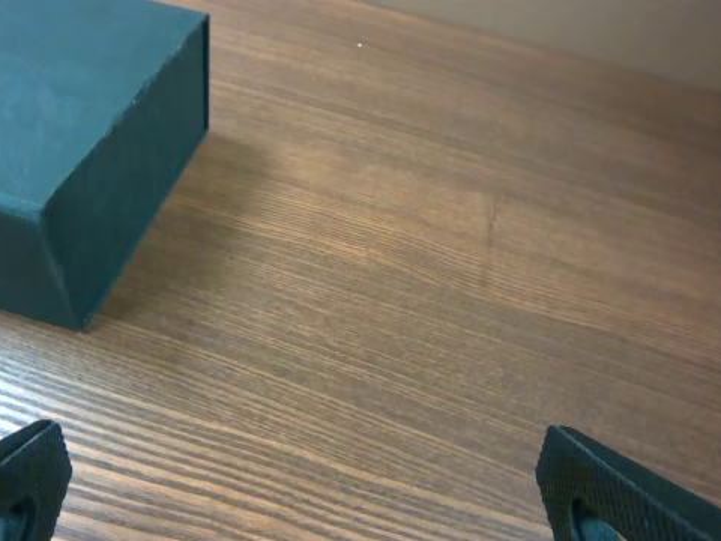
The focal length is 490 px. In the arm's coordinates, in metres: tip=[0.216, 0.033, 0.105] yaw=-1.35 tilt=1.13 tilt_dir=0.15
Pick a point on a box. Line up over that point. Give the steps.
Box: pixel (20, 105)
Where the gripper would land: below the image
Offset right in the image ~ -0.120 m
Offset up in the image ~ 0.155 m
Image right, in the arm's axes = (cos(yaw), sin(yaw)) = (cos(-1.35), sin(-1.35)) = (0.219, -0.976)
Image up, in the arm's axes = (-sin(yaw), cos(yaw)) = (0.976, 0.219)
Move = offset right * image right + offset up * image up = -0.120 * (0.219, -0.976) + 0.155 * (0.976, 0.219) = (0.125, 0.151) m
Target = tip + move = (0.216, 0.033) + (0.125, 0.151) = (0.341, 0.184) m
Length of the move = sqrt(0.125**2 + 0.151**2) = 0.196 m
Lined up before moving (within 0.02 m)? 0.196 >= 0.02, so no
